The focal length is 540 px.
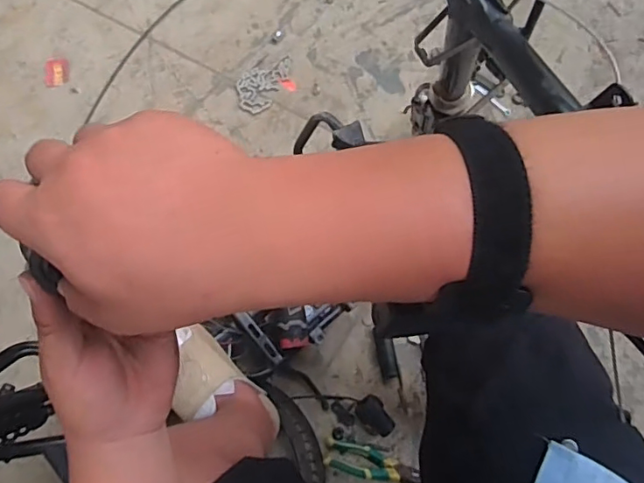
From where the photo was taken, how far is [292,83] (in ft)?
4.05

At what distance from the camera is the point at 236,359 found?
3.191 feet

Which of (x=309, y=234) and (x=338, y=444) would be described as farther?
(x=338, y=444)

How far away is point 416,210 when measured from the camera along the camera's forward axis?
0.20m

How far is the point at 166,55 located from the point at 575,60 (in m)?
0.97

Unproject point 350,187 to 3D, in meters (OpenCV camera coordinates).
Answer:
(0.011, -0.020, 0.201)

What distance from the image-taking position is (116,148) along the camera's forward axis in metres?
0.22

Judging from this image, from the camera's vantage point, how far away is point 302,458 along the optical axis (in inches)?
37.13

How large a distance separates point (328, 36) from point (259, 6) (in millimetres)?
190

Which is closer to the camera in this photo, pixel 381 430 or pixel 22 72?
pixel 381 430

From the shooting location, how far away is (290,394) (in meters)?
1.02

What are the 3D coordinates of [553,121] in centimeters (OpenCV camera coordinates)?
(9.2, -4.8, 21.5)

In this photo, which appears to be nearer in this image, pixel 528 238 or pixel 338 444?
pixel 528 238

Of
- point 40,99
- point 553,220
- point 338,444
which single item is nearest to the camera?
point 553,220

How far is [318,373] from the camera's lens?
3.409ft

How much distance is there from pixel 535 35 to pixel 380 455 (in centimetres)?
104.9

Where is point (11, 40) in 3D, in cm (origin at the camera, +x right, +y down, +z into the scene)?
(-72.7, -47.1, 121.5)

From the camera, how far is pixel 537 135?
0.21 meters

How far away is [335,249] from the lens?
199 millimetres

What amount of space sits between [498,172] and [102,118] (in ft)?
3.76

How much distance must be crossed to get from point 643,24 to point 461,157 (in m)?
1.45

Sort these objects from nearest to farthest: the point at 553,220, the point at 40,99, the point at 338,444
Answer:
the point at 553,220 → the point at 338,444 → the point at 40,99

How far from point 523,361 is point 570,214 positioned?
370mm
